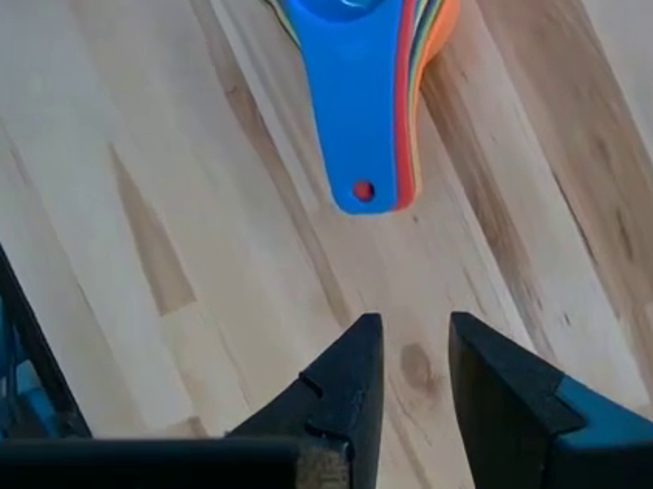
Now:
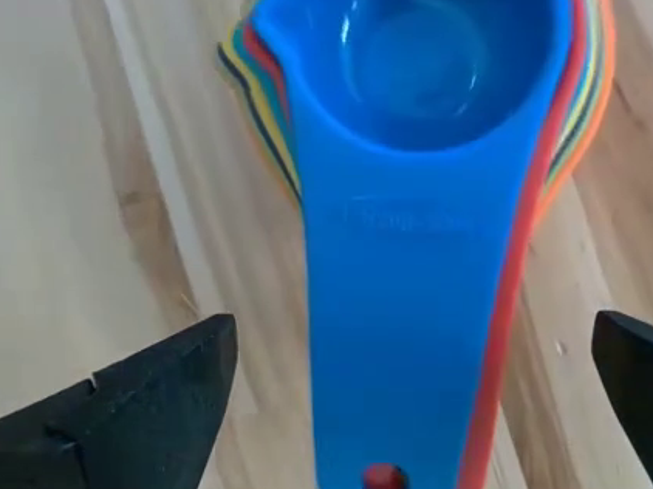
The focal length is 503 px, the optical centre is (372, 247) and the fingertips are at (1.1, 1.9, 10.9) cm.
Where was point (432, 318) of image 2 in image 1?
[367, 100]
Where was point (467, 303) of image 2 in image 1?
[381, 90]
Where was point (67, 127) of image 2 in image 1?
[190, 55]
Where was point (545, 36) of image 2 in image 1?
out of view
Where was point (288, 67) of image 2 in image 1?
out of view
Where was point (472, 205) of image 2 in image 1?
[375, 42]
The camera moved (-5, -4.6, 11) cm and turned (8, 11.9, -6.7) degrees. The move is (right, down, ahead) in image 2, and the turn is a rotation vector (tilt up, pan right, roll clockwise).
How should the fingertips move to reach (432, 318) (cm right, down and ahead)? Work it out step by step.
Match in image 1: (367, 100)
Lens distortion: small
Corrected for the turn = (367, 100) rotated by (-8, -11.9, 6.7) degrees = (276, 166)
Disparity in x = 276 - 432 = -156 px
Pixels from centre = 276 - 372 = -96 px
Depth = (focal length * move right - pixels from centre * move ahead) / disparity = (503 * (-5) - (-96) * 11) / (-156) = (-2515 - (-1056)) / (-156) = -1459 / (-156) = 9.4 cm
Right of the camera = (x - centre x) * depth / focal length = (432 - 372) * 9.4 / 503 = 1.1 cm
Down from the camera = (y - centre y) * depth / focal length = (318 - 247) * 9.4 / 503 = 1.3 cm
Offset = (right, down, depth) - fingertips = (1.1, 1.3, 9.4) - (1.1, 1.9, 10.9) = (0.0, -0.6, -1.5) cm
Is that point where the fingertips would close? maybe
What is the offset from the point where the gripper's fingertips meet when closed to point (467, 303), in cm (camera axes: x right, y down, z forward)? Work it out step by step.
Match in image 1: (381, 90)
Lens distortion: small
Corrected for the turn = (381, 90) rotated by (-8, -11.9, 6.7) degrees = (291, 159)
Disparity in x = 291 - 467 = -176 px
Pixels from centre = 291 - 372 = -81 px
Depth = (focal length * move right - pixels from centre * move ahead) / disparity = (503 * (-5) - (-81) * 11) / (-176) = (-2515 - (-891)) / (-176) = -1624 / (-176) = 9.2 cm
Right of the camera = (x - centre x) * depth / focal length = (467 - 372) * 9.2 / 503 = 1.7 cm
Down from the camera = (y - centre y) * depth / focal length = (303 - 247) * 9.2 / 503 = 1.0 cm
Offset = (right, down, depth) - fingertips = (1.7, 1.0, 9.2) - (1.1, 1.9, 10.9) = (0.6, -0.9, -1.7) cm
Is that point where the fingertips would close? maybe
